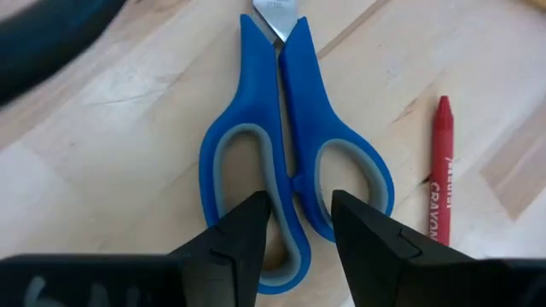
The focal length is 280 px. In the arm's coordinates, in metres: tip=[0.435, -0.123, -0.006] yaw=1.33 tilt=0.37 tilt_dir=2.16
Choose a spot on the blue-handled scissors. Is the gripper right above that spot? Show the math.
Blue-handled scissors: pixel (312, 119)
Going straight down, the gripper lands at: (300, 204)
Error right in the picture ~ 0.001 m
Error up in the picture ~ 0.033 m
Picture right, in the arm's axes = (cos(yaw), sin(yaw)) = (cos(1.33), sin(1.33)) = (0.238, 0.971)
Picture up, in the arm's axes = (-sin(yaw), cos(yaw)) = (-0.971, 0.238)
Move = error right * picture right + error up * picture up = 0.001 * (0.238, 0.971) + 0.033 * (-0.971, 0.238) = (-0.032, 0.009) m
Target = tip + move = (0.435, -0.123) + (-0.032, 0.009) = (0.403, -0.114) m
Length of the move = sqrt((-0.032)**2 + 0.009**2) = 0.033 m
Lined up (within 0.02 m)? 0.033 >= 0.02, so no
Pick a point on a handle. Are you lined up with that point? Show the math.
Handle: pixel (294, 182)
Going straight down, the gripper lands at: (300, 204)
Error right in the picture ~ -0.005 m
Error up in the picture ~ 0.010 m
Picture right, in the arm's axes = (cos(yaw), sin(yaw)) = (cos(1.33), sin(1.33)) = (0.238, 0.971)
Picture up, in the arm's axes = (-sin(yaw), cos(yaw)) = (-0.971, 0.238)
Move = error right * picture right + error up * picture up = -0.005 * (0.238, 0.971) + 0.010 * (-0.971, 0.238) = (-0.011, -0.002) m
Target = tip + move = (0.435, -0.123) + (-0.011, -0.002) = (0.424, -0.125) m
Length of the move = sqrt((-0.011)**2 + (-0.002)**2) = 0.011 m
Lined up (within 0.02 m)? 0.011 < 0.02, so yes
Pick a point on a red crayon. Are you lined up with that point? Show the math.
Red crayon: pixel (441, 171)
Going straight down, the gripper lands at: (300, 204)
Error right in the picture ~ 0.058 m
Error up in the picture ~ 0.012 m
Picture right, in the arm's axes = (cos(yaw), sin(yaw)) = (cos(1.33), sin(1.33)) = (0.238, 0.971)
Picture up, in the arm's axes = (-sin(yaw), cos(yaw)) = (-0.971, 0.238)
Move = error right * picture right + error up * picture up = 0.058 * (0.238, 0.971) + 0.012 * (-0.971, 0.238) = (0.002, 0.059) m
Target = tip + move = (0.435, -0.123) + (0.002, 0.059) = (0.437, -0.064) m
Length of the move = sqrt(0.002**2 + 0.059**2) = 0.059 m
Lined up (within 0.02 m)? 0.059 >= 0.02, so no
